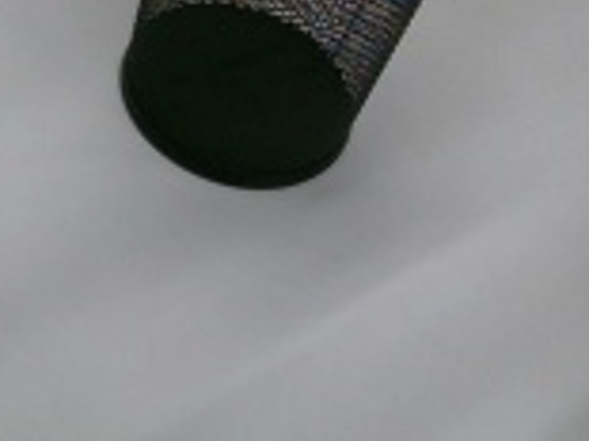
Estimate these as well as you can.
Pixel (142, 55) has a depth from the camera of 0.253 m.
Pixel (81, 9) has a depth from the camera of 0.291 m.
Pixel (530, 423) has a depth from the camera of 0.252 m.
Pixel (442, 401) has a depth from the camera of 0.247 m.
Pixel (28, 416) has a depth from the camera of 0.206 m.
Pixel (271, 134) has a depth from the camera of 0.252 m.
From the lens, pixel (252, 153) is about 0.259 m away.
